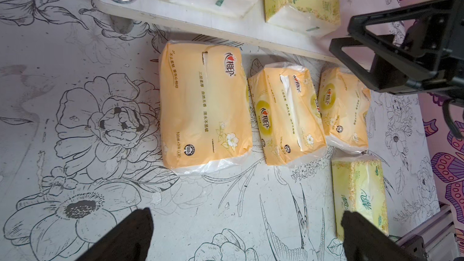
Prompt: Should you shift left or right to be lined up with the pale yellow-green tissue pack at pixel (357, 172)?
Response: right

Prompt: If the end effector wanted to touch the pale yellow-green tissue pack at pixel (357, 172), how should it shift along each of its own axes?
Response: right 18.2 cm, then down 15.8 cm, then forward 19.5 cm

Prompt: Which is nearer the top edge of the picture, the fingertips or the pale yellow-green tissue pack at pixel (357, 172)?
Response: the pale yellow-green tissue pack at pixel (357, 172)

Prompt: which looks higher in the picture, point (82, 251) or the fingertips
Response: the fingertips

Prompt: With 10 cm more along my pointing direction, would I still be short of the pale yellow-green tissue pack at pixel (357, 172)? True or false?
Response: true

